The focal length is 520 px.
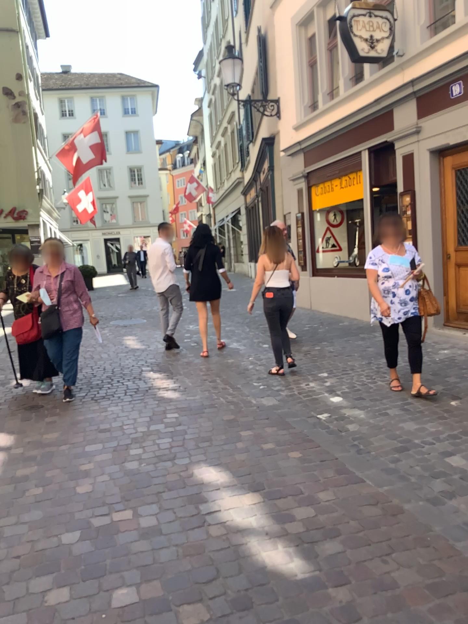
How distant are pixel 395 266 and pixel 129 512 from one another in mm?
2888

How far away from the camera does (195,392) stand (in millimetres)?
4859

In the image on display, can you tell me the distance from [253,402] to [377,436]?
126cm

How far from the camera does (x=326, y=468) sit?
3.14m

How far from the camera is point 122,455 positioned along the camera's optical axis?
344 centimetres

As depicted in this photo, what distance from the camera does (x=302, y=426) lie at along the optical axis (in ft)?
12.7

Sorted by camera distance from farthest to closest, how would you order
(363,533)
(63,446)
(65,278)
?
(65,278)
(63,446)
(363,533)

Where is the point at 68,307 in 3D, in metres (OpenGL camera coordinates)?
(-1.57, 0.03, -4.87)

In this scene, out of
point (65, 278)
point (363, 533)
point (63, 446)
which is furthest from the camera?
point (65, 278)

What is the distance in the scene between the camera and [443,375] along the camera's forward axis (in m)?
4.62

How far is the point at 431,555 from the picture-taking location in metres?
2.22

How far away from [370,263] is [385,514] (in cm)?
236

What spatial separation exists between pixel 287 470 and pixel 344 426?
87cm

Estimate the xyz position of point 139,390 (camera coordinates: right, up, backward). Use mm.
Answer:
(-927, -771, -4988)

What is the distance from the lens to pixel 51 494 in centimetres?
295

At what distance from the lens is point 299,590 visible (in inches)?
80.0

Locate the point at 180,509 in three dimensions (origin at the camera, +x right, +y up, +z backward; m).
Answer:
(-0.28, -1.04, -2.69)

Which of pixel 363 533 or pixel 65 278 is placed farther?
pixel 65 278

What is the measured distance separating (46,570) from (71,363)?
281cm

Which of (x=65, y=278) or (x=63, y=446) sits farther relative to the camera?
(x=65, y=278)

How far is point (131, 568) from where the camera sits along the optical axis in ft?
7.27

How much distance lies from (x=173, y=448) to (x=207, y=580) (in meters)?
1.45
